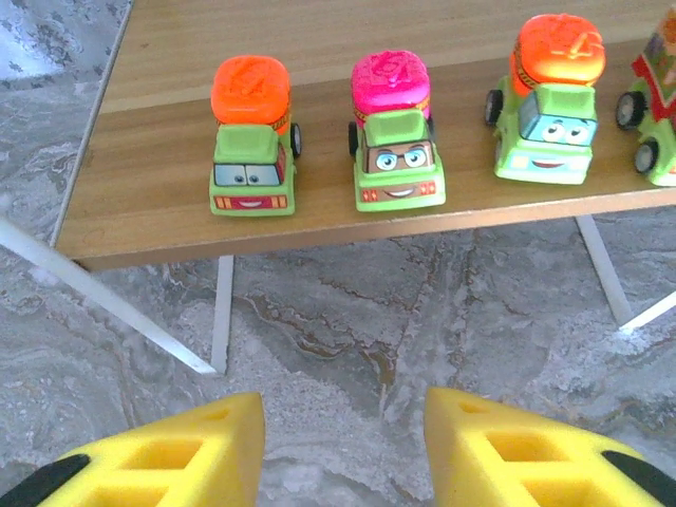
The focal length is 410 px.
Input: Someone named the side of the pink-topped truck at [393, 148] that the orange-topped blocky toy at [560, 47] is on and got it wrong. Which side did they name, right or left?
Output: left
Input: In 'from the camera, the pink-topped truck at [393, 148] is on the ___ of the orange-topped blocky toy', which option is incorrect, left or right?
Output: right
